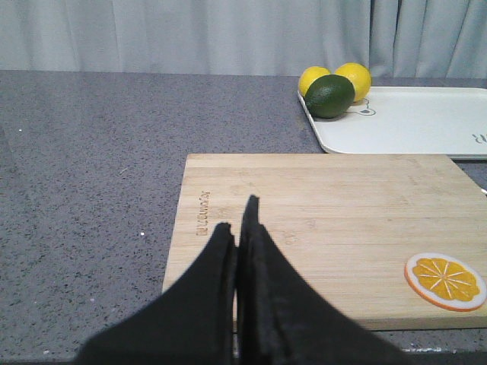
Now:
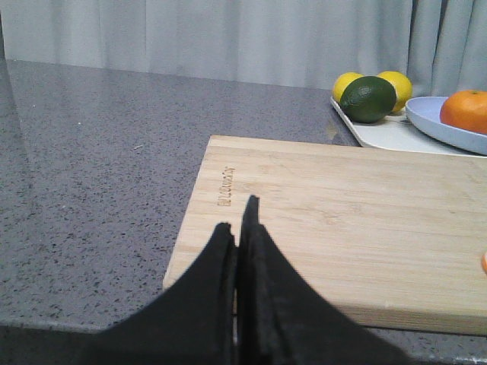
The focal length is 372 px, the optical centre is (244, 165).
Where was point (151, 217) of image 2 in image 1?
[142, 248]
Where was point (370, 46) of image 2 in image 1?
[333, 32]
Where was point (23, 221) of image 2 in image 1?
[36, 264]
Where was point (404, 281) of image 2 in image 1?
[342, 294]
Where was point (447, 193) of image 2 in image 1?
[388, 199]
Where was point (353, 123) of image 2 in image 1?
[316, 121]
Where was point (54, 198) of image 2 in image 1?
[57, 237]
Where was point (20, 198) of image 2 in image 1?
[29, 240]
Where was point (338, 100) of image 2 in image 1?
[303, 96]
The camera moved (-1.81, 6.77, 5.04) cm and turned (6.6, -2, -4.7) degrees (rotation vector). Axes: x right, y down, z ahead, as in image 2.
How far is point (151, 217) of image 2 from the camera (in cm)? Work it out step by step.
In image 1: (142, 248)
Lens distortion: small
With the camera's turn undone = (142, 248) rotated by (-6.6, 2, 4.7) degrees = (144, 285)
Shift in y = 285 - 217 = 68 px
Pixels from centre = 285 - 165 = 120 px
Depth = (focal length × move down - pixels from centre × move ahead) / shift = (372 × 6.77 - 120 × 5.04) / 68 = (2518.44 - 604.8) / 68 = 1913.64 / 68 = 28.1 cm
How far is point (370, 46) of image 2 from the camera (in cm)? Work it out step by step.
In image 1: (333, 32)
Lens distortion: small
With the camera's turn undone = (333, 32) rotated by (-6.6, 2, 4.7) degrees = (352, 86)
Shift in y = 86 - 46 = 40 px
Pixels from centre = 86 - 165 = -79 px
Depth = (focal length × move down - pixels from centre × move ahead) / shift = (372 × 6.77 - (-79) × 5.04) / 40 = (2518.44 - (-398.16)) / 40 = 2916.6 / 40 = 72.9 cm
